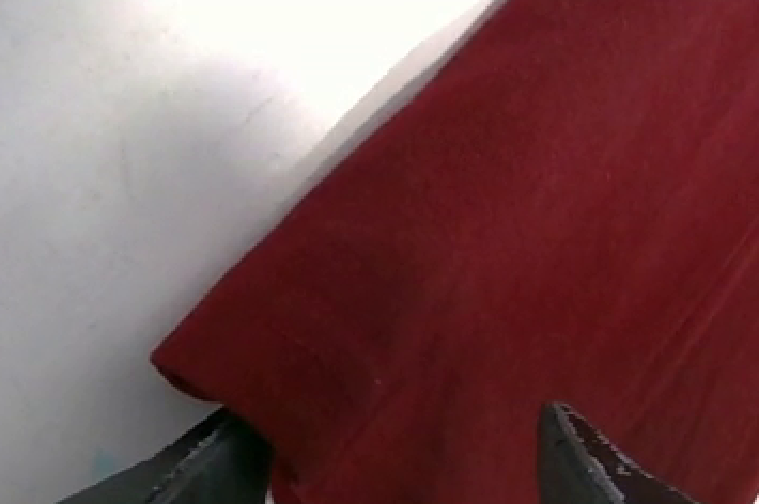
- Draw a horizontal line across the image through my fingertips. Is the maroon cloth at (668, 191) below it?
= no
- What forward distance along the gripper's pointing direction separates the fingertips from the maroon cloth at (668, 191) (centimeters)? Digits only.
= 8.0
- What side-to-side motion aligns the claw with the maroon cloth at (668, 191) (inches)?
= right by 2.5
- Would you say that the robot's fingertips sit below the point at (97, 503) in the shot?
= no
